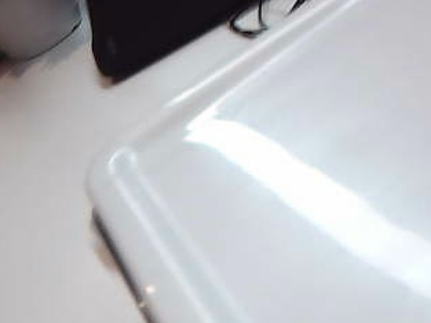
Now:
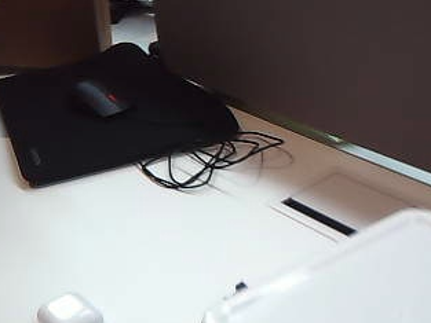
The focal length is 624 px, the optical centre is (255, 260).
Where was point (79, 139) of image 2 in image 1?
[157, 12]
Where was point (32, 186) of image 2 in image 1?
[115, 82]
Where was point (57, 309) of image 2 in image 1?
[111, 216]
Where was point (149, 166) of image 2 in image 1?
[238, 21]
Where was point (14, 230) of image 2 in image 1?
[92, 135]
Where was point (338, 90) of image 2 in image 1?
out of view
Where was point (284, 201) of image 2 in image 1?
hidden
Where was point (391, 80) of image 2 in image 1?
out of view
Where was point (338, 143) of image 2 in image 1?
out of view
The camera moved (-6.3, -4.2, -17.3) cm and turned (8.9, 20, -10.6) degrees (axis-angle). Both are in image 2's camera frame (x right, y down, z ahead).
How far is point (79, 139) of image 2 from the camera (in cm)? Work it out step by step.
Match in image 1: (157, 12)
Lens distortion: small
With the camera's turn undone = (157, 12) rotated by (-8.9, -20, 10.6) degrees = (-32, 63)
Parallax in x = -32 − 79 = -111 px
Pixels from centre = -32 − 255 = -287 px
Depth = (focal length × move right − pixels from centre × move ahead) ÷ parallax = (624 × (-6.3) − (-287) × (-17.3)) ÷ (-111) = (-3931.2 − 4965.1) ÷ (-111) = -8896.3 ÷ (-111) = 80.1 cm
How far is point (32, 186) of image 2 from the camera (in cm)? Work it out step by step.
Match in image 1: (115, 82)
Lens distortion: small
With the camera's turn undone = (115, 82) rotated by (-8.9, -20, 10.6) degrees = (-100, 119)
Parallax in x = -100 − 32 = -132 px
Pixels from centre = -100 − 255 = -355 px
Depth = (focal length × move right − pixels from centre × move ahead) ÷ parallax = (624 × (-6.3) − (-355) × (-17.3)) ÷ (-132) = (-3931.2 − 6141.5) ÷ (-132) = -10072.7 ÷ (-132) = 76.3 cm
